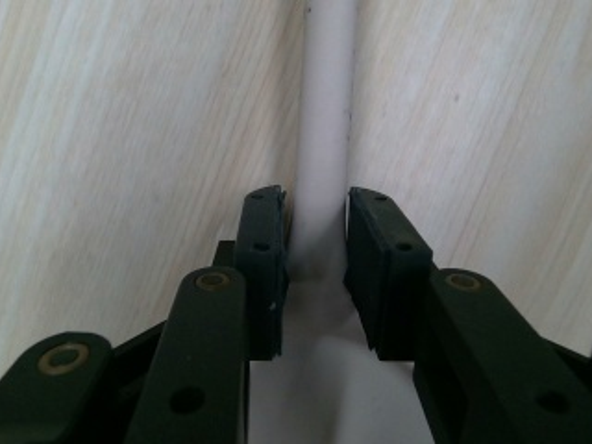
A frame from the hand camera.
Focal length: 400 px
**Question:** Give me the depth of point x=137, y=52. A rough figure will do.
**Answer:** Estimated at 11 centimeters.

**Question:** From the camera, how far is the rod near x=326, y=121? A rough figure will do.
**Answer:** It's 9 centimeters away.

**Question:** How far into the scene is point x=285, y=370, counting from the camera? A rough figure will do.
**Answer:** 10 centimeters or so.

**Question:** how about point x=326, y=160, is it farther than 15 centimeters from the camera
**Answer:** No

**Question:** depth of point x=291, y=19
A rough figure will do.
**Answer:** Approximately 11 centimeters.

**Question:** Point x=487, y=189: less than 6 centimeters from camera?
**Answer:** No

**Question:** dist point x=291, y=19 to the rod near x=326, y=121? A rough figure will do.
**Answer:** Just about 4 centimeters.

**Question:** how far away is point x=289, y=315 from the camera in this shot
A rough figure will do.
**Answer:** 10 centimeters, roughly.

